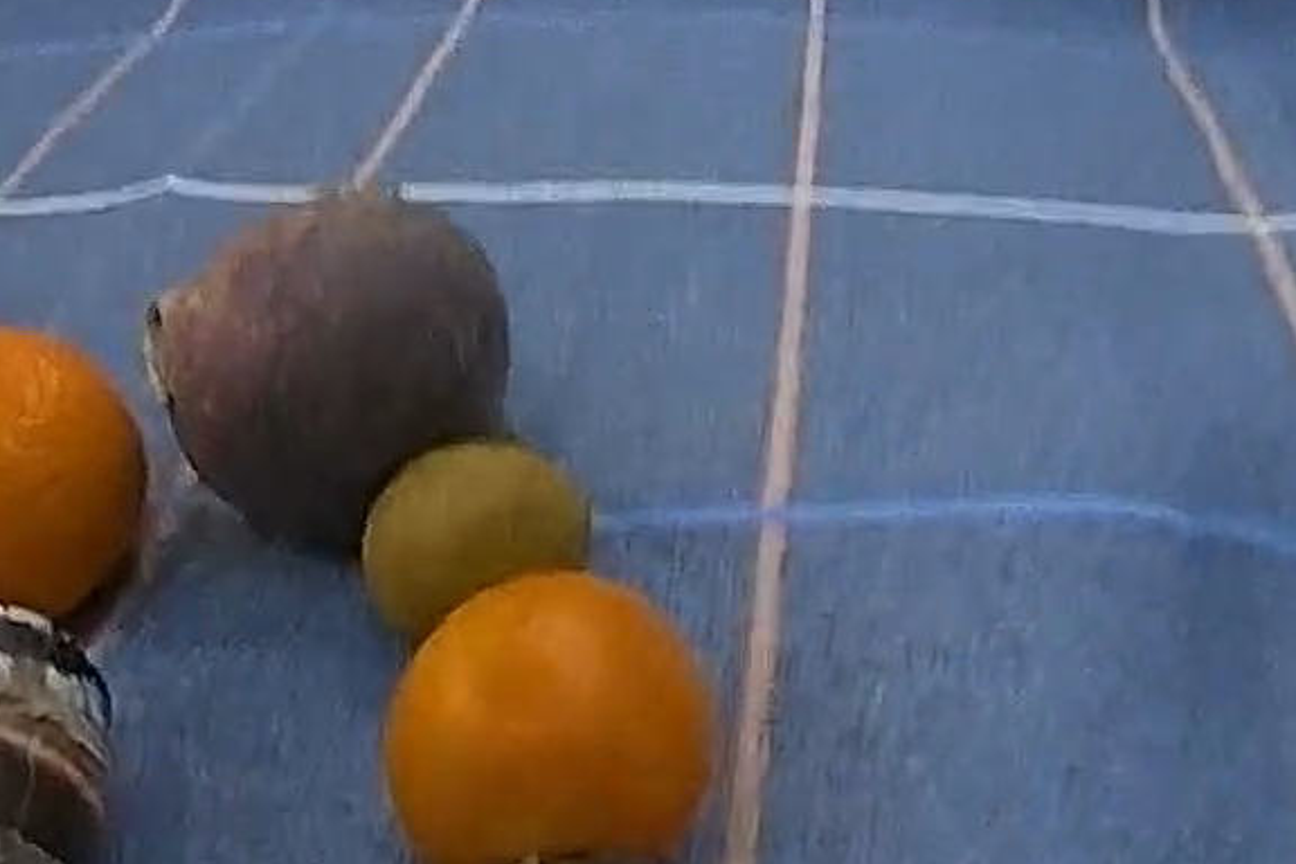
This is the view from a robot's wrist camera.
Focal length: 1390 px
Could a parallel gripper set to 94 mm close around the purple fruit located at (338, 338)?
yes
What's the distance to the purple fruit located at (338, 338) from the camera position, in millimetres? Just the number.
167
